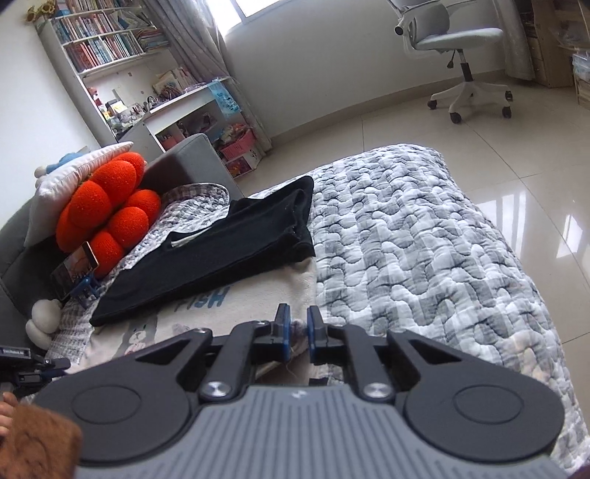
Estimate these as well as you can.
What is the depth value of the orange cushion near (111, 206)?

62.3cm.

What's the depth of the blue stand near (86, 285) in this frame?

52.4cm.

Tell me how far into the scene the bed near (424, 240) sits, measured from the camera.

21.1cm.

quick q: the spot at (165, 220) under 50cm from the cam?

No.

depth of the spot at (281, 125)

214.6cm.

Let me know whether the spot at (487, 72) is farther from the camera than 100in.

No.

